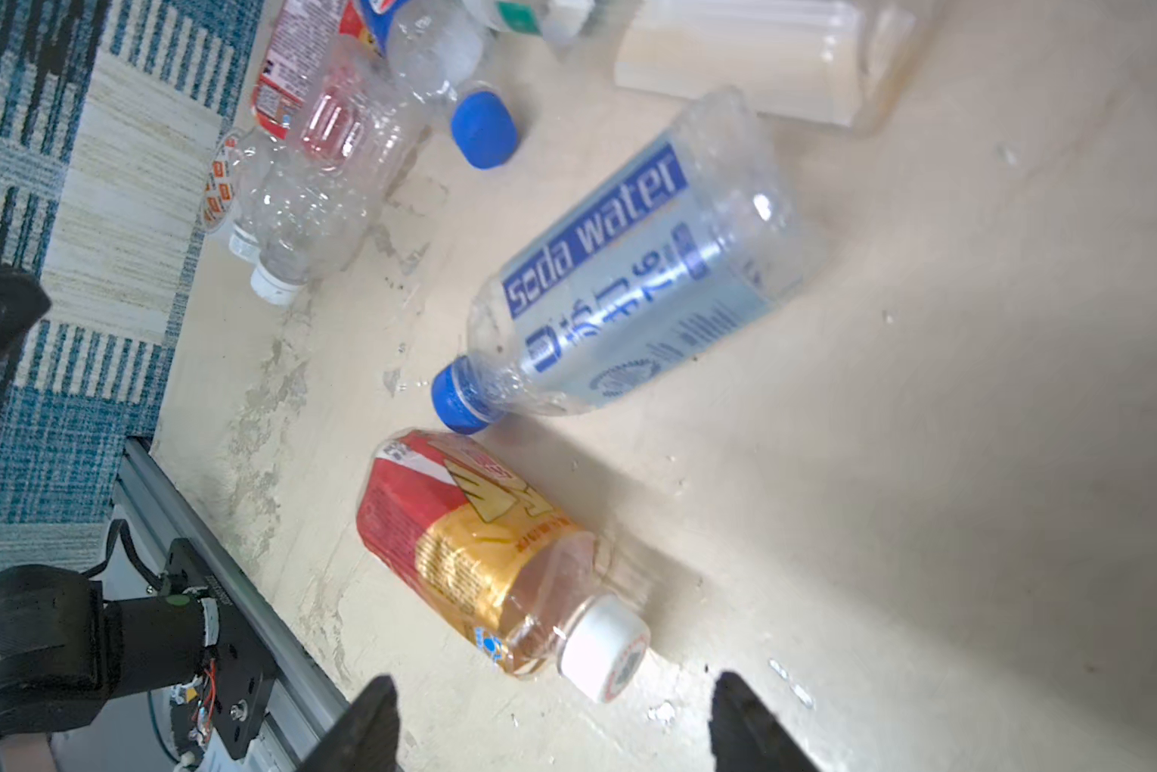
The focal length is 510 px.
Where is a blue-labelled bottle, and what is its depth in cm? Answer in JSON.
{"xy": [690, 244], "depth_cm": 14.8}
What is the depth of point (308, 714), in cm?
32.6
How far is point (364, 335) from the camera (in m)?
0.341
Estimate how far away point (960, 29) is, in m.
0.164
